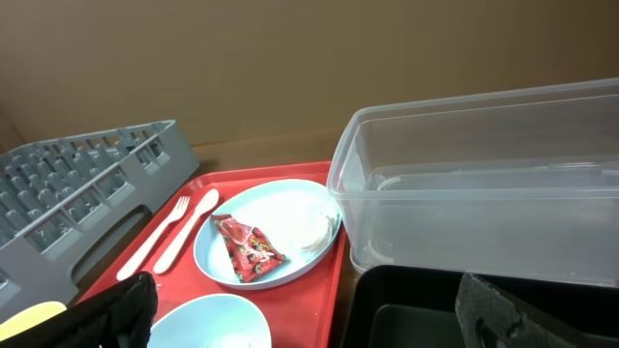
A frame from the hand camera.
If the hand keeps moving straight where it points, how far until the fingertips are level with the fork at column 132, row 265 in inches? Roughly is fine.
Answer:
Approx. 9 inches.
If the hand keeps moving straight where it points, how far until the fingertips are level with the blue bowl at column 220, row 318 in inches? Roughly is fine.
Answer:
Approx. 5 inches.
I'm the arm. In my wrist camera, how far is the blue bowl at column 220, row 318 above or below where I'm pointing in inches? Roughly is fine.
Answer:
6 inches down.
The fork at column 132, row 265, left or right of the fingertips, and how much in inches? Roughly is fine.
Answer:
9 inches left.
The blue bowl at column 220, row 318 is on the left or the right of the end effector?
Answer:
Left.
